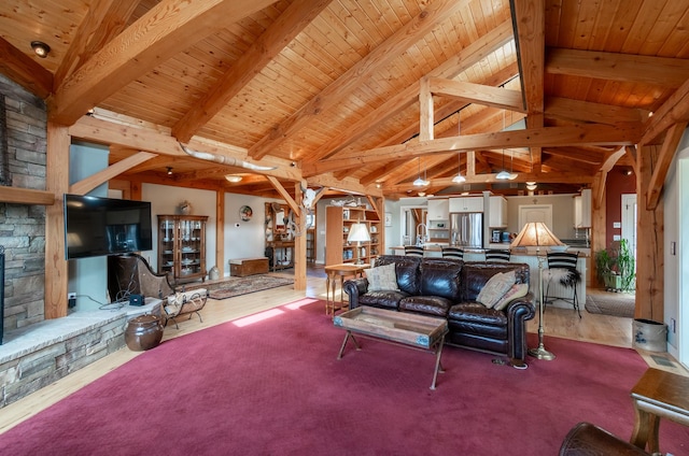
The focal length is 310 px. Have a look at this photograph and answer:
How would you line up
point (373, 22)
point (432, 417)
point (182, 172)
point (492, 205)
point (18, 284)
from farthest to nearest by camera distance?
point (492, 205) > point (182, 172) > point (373, 22) > point (18, 284) > point (432, 417)

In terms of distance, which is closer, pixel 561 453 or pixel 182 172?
pixel 561 453

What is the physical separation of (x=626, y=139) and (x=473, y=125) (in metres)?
3.20

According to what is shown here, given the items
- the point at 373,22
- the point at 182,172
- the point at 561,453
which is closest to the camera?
the point at 561,453

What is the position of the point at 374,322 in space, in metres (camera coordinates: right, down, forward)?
(0.32, 1.01, 3.33)

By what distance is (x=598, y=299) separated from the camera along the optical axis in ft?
19.4

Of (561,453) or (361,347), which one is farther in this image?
(361,347)

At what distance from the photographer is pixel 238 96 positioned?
169 inches

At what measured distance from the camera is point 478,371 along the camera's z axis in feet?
9.74

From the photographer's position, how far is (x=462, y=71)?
482 cm

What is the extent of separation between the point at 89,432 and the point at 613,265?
8.94 m

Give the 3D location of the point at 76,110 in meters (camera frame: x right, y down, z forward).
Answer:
(-2.61, -1.15, 3.03)

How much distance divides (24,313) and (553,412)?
4722 millimetres

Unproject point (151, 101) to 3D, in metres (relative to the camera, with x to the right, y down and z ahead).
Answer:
(-2.42, -1.59, 3.90)

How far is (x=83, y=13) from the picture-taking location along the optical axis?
2654 millimetres

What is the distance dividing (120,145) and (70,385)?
2744mm

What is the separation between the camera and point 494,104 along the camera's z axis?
4285 millimetres

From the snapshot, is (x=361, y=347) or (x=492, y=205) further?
(x=492, y=205)

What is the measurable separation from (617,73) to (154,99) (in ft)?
16.6

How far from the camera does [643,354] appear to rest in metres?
3.35

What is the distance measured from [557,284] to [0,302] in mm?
7092

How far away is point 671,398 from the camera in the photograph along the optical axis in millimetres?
1519

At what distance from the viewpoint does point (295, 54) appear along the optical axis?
3.91 meters
